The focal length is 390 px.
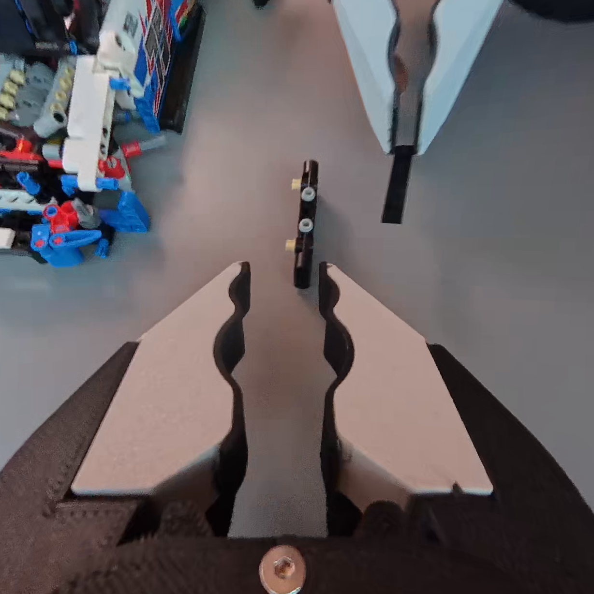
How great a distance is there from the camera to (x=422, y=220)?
201 millimetres

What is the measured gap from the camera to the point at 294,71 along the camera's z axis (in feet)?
0.781

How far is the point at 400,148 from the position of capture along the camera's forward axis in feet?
0.580

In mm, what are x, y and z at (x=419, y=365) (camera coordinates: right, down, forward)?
(28, 16, 89)

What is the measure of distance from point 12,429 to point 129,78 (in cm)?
16.9

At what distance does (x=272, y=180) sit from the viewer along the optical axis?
0.210 metres

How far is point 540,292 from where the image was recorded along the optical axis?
0.186 metres

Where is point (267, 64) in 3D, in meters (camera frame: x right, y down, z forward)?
(-0.018, -0.142, 0.240)

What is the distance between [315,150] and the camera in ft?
0.711

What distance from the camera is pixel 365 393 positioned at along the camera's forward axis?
0.081 metres

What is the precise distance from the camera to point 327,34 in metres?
0.249

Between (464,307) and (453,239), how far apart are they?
0.036 metres

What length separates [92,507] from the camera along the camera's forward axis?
60 mm

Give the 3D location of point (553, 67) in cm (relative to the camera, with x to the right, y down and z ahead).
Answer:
(15.1, -13.6, 23.7)

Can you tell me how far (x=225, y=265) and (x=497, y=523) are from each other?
156 mm

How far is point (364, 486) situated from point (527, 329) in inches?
5.71

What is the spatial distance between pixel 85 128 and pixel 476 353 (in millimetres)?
202
